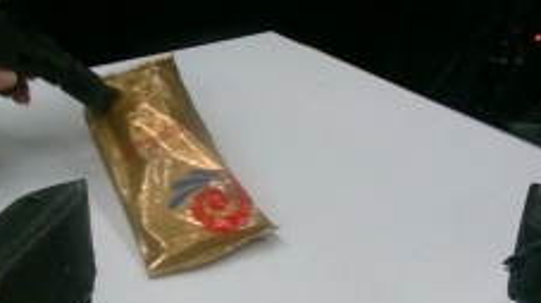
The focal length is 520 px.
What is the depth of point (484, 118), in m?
1.895
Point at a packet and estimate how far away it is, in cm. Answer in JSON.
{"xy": [196, 215], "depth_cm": 36.0}
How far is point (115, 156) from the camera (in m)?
0.401
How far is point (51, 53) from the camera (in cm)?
37.5
